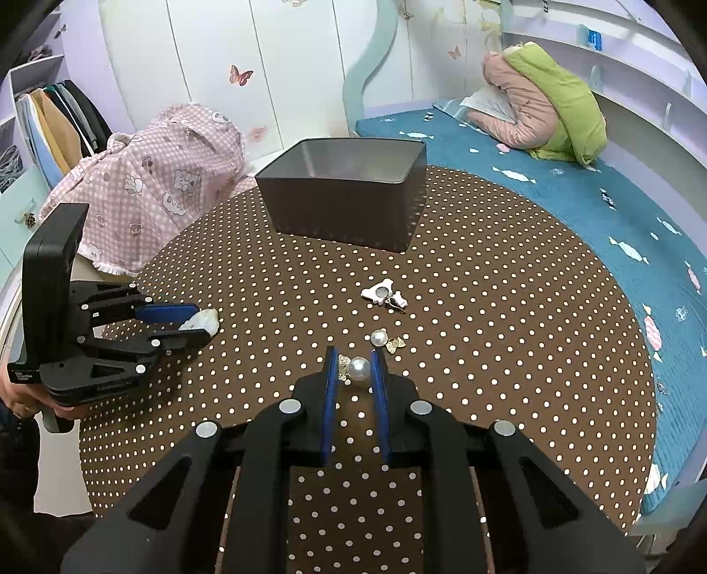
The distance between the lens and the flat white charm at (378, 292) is 20.2 cm.
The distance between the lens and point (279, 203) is 24.4 cm.
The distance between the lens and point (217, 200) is 101.5 cm.
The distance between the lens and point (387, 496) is 11.7 cm.
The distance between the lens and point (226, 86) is 97.3 cm.
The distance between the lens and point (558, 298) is 17.7 cm.
